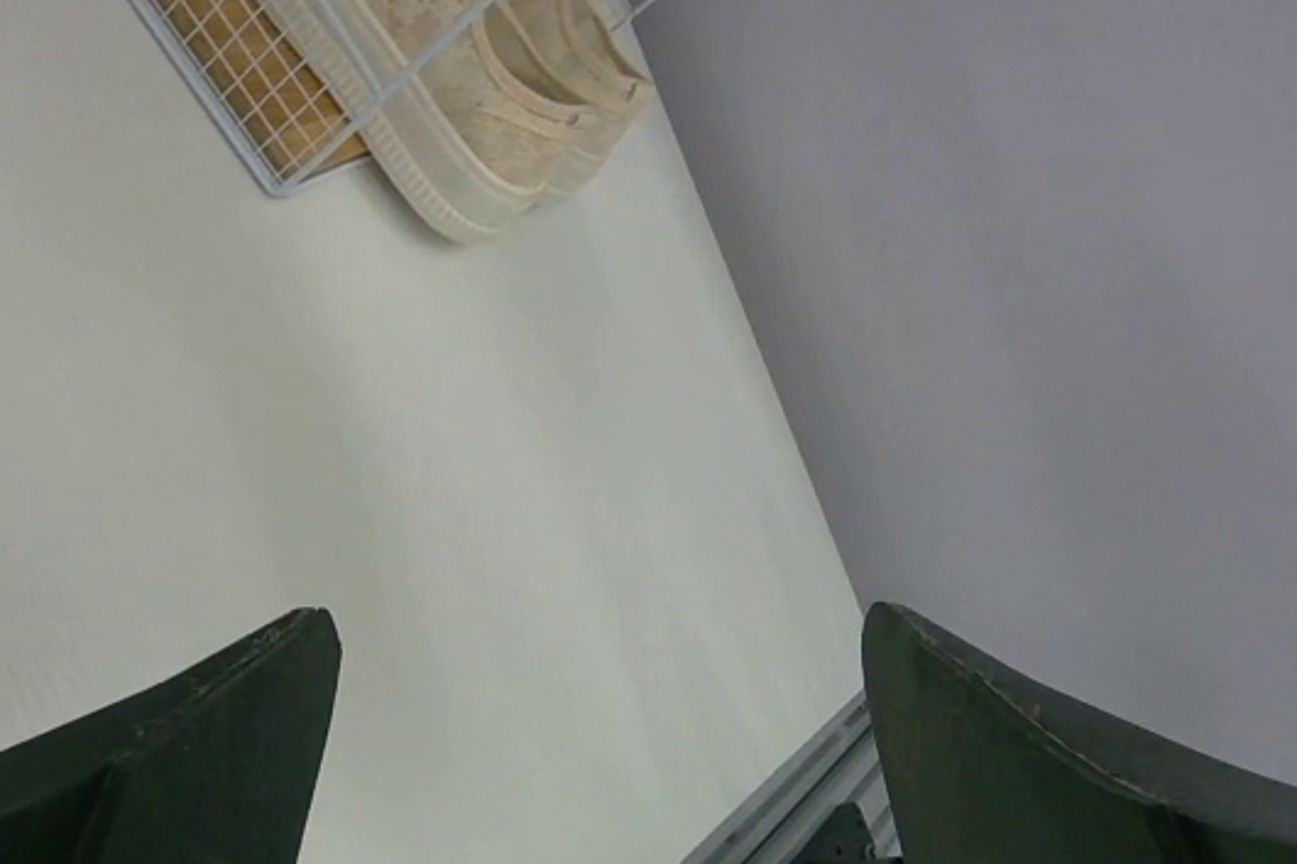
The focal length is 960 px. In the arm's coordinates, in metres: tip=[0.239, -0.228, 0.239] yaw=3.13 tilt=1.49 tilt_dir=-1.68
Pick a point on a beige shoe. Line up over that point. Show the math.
Beige shoe: at (564, 28)
Spot straight below the gripper: (34, 848)
Error right in the picture ≈ 0.099 m
Error up in the picture ≈ 0.423 m
Picture right, in the arm's axes = (cos(yaw), sin(yaw)) = (cos(3.13), sin(3.13)) = (-1.000, 0.012)
Picture up, in the arm's axes = (-sin(yaw), cos(yaw)) = (-0.012, -1.000)
Move = error right * picture right + error up * picture up = 0.099 * (-1.000, 0.012) + 0.423 * (-0.012, -1.000) = (-0.104, -0.422) m
Goal = tip + move = (0.239, -0.228) + (-0.104, -0.422) = (0.135, -0.650) m
Length of the move = sqrt((-0.104)^2 + (-0.422)^2) = 0.435 m
Lined up already (within 0.02 m)? 0.435 >= 0.02, so no
